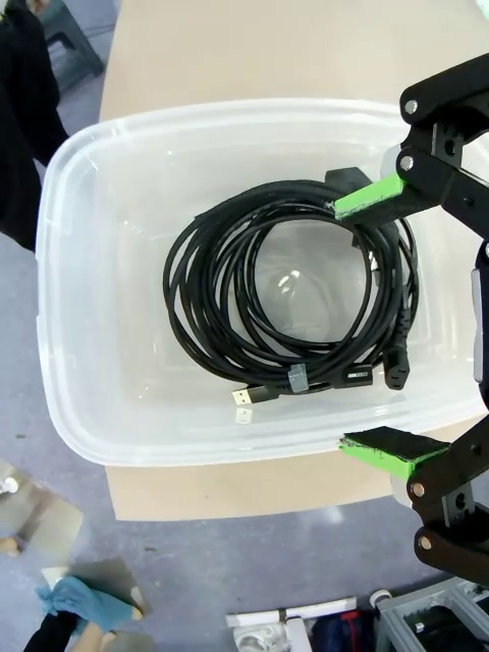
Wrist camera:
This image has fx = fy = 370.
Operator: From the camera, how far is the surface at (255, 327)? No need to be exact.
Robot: 29 cm
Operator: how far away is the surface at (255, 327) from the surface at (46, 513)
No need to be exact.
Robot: 133 cm
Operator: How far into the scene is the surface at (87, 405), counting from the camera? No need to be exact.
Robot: 21 cm
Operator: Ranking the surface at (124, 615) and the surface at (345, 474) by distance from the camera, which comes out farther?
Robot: the surface at (124, 615)
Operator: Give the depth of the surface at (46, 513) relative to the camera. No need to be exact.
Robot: 111 cm
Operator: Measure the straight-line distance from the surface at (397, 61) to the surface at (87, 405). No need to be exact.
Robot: 49 cm
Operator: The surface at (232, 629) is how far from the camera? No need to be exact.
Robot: 112 cm
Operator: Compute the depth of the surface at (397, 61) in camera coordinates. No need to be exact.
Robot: 34 cm
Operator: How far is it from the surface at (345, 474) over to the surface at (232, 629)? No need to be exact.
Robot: 135 cm
